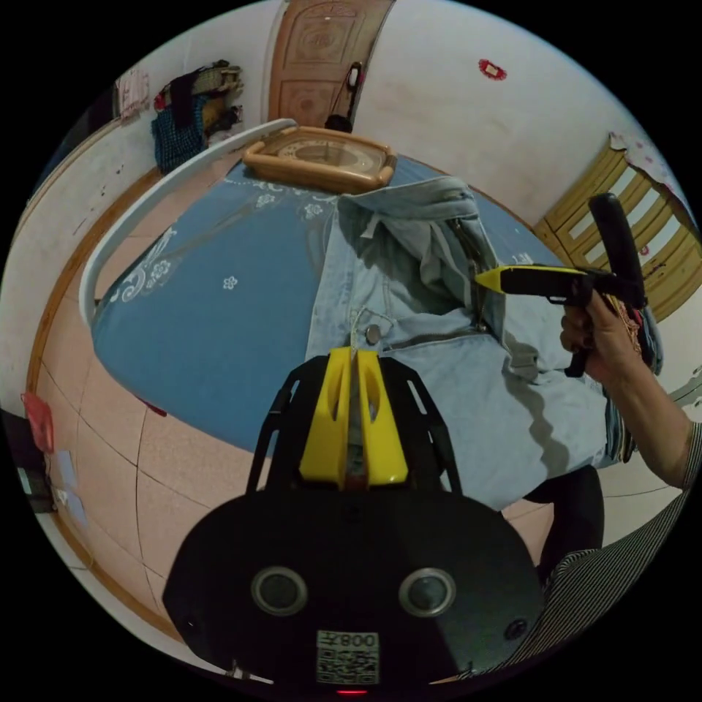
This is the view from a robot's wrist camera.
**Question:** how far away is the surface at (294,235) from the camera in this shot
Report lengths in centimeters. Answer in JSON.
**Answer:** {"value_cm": 37.2}

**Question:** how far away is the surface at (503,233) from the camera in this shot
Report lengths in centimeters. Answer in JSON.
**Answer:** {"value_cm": 60.6}

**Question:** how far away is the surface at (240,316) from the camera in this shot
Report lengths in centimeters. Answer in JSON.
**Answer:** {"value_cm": 29.5}

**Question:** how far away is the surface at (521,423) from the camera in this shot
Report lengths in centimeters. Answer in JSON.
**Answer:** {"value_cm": 32.6}

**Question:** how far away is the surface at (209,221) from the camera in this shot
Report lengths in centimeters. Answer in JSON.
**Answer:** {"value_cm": 33.9}

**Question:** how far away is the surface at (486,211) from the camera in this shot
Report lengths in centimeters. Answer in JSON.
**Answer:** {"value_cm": 63.2}

